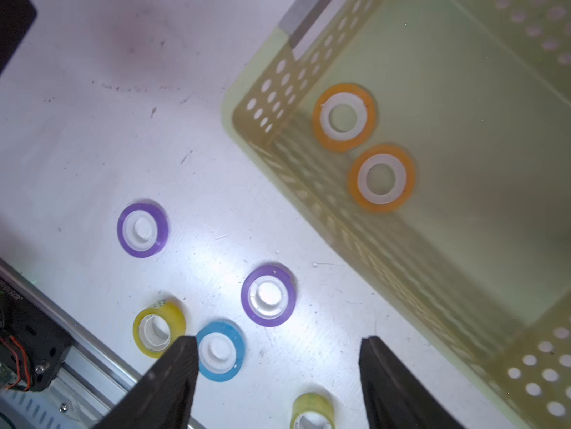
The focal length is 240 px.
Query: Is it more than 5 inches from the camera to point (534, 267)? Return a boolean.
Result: true
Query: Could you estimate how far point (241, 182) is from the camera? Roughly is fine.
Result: 9 inches
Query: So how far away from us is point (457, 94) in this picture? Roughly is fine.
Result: 8 inches
